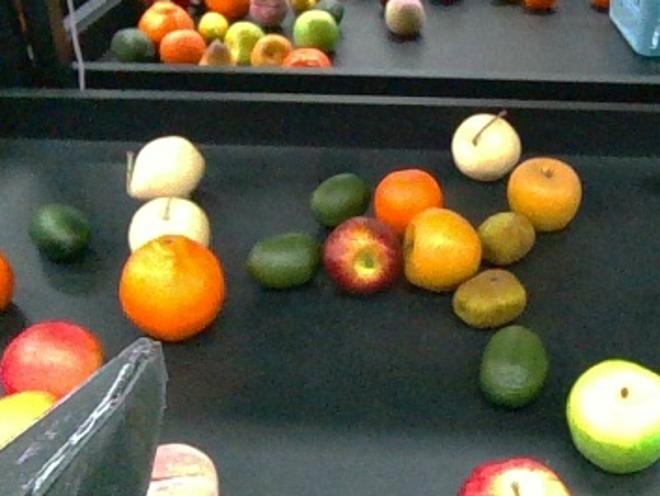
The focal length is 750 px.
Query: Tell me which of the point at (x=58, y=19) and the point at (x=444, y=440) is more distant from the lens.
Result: The point at (x=58, y=19).
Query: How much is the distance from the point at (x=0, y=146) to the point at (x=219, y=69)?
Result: approx 13.3 in
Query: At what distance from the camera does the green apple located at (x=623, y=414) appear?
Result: That's 22.1 in.
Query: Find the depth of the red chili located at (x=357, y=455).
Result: I don't see a red chili.
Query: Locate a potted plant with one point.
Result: I don't see any potted plant in this image.
